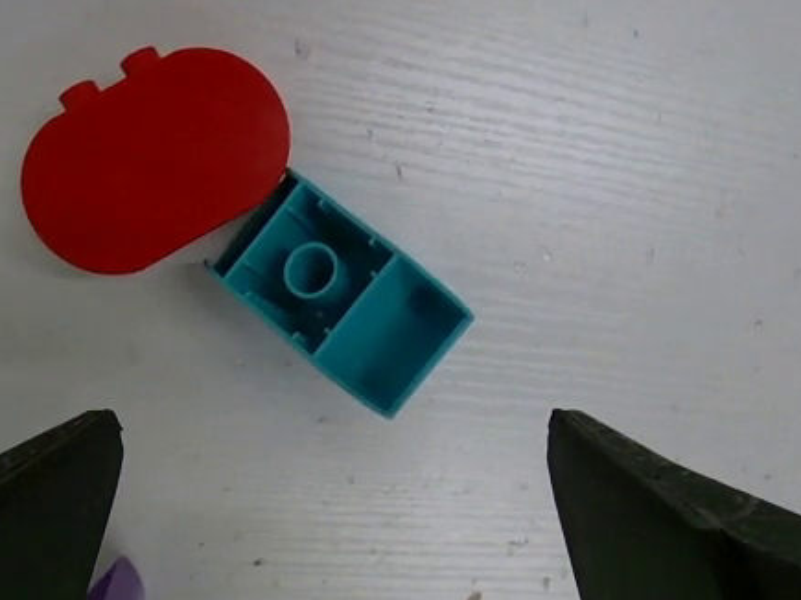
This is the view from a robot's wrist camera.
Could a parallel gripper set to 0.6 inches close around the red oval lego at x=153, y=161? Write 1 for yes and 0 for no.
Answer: 0
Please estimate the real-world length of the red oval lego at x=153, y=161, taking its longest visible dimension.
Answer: roughly 2.4 inches
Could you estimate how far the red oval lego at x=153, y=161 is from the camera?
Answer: roughly 6.4 inches
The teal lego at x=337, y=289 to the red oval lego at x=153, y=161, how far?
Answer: roughly 2.0 inches
